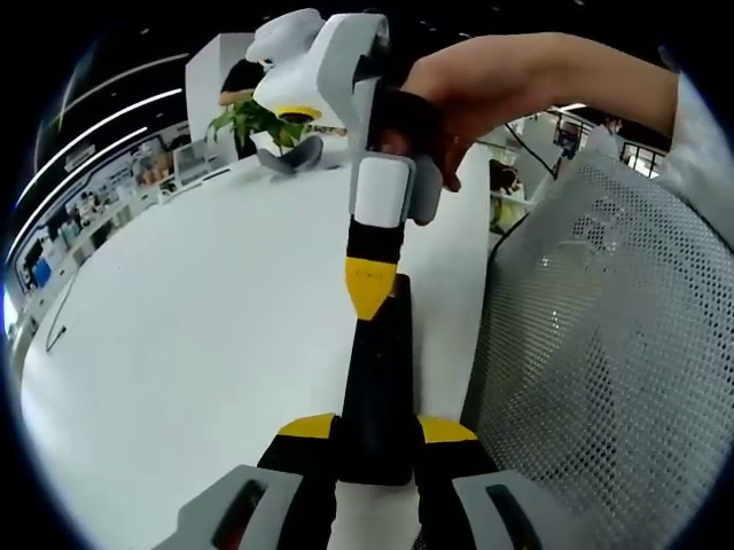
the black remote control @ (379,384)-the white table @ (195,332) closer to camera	the black remote control
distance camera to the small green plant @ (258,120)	43 cm
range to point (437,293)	20 cm
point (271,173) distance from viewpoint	56 cm
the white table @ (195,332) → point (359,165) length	19 cm
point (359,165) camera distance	9 cm
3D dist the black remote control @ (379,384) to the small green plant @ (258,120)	65 cm
